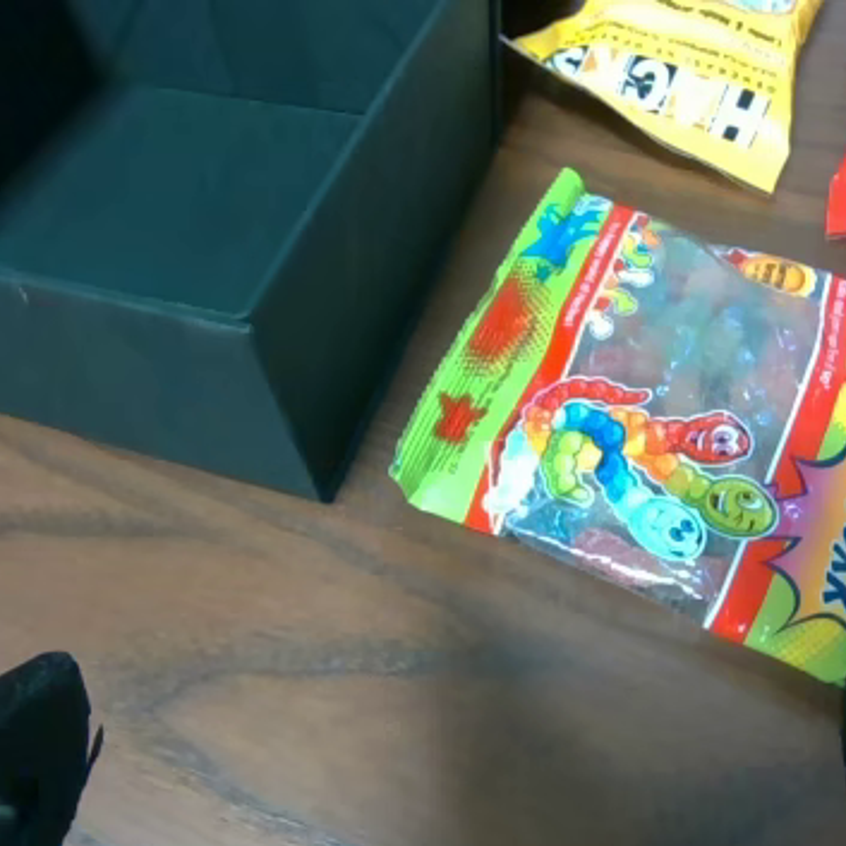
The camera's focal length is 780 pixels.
Would advancing the gripper 3 inches along its pointing direction leave the fingertips short of the point level with the Haribo bag near 830,456?
=> Yep
Determine whether the yellow sweet packet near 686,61 is down or up from the Haribo bag near 830,456 in the image.
=> up
State which way the yellow sweet packet must move sideways for it to be horizontally centred in the photo.
=> left
Looking at the Haribo bag near 830,456, would the yellow sweet packet have to come closer to the camera or go farther from it to end up there?
=> closer
Horizontally in the image, which side of the gripper is the Haribo bag near 830,456 on?
=> right
